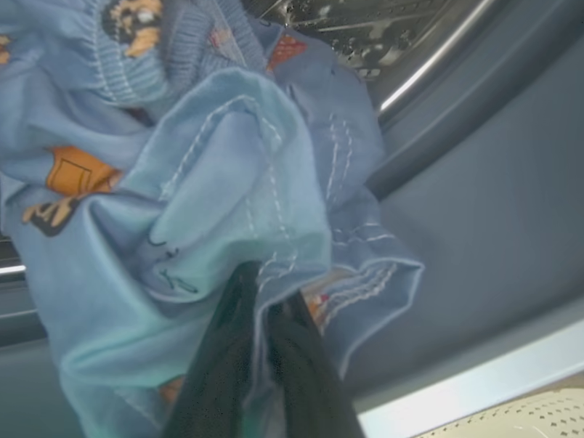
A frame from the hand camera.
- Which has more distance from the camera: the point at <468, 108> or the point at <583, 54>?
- the point at <468, 108>
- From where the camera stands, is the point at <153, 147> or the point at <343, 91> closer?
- the point at <153, 147>
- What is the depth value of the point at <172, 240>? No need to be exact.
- 10 centimetres
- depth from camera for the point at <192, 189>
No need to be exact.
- 10 centimetres
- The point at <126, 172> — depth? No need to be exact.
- 10 centimetres
